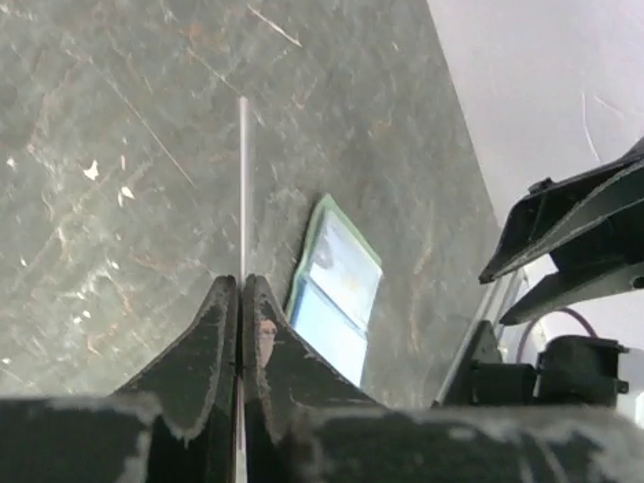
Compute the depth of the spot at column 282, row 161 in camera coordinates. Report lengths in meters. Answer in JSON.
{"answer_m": 0.453}

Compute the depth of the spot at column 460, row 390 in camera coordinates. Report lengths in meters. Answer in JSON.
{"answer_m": 0.657}

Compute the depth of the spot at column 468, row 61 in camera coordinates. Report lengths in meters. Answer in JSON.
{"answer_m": 0.826}

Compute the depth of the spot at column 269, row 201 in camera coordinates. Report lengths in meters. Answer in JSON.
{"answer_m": 0.432}

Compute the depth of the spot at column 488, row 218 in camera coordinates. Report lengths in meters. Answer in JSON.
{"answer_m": 0.843}

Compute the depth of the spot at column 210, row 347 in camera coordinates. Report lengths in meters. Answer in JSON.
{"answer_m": 0.093}

